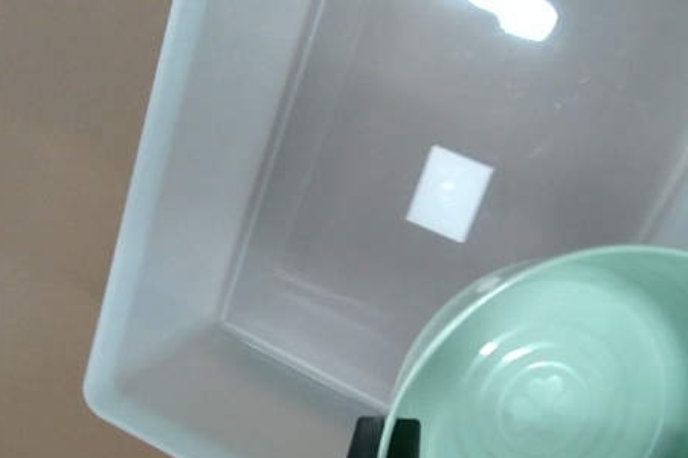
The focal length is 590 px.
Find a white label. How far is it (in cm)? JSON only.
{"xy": [450, 193], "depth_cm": 33.1}
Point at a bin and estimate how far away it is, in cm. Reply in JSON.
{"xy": [220, 214], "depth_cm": 33.9}
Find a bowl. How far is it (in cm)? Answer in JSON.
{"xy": [618, 397], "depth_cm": 19.4}
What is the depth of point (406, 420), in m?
0.158
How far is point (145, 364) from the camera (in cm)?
33.1
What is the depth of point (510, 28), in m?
0.301
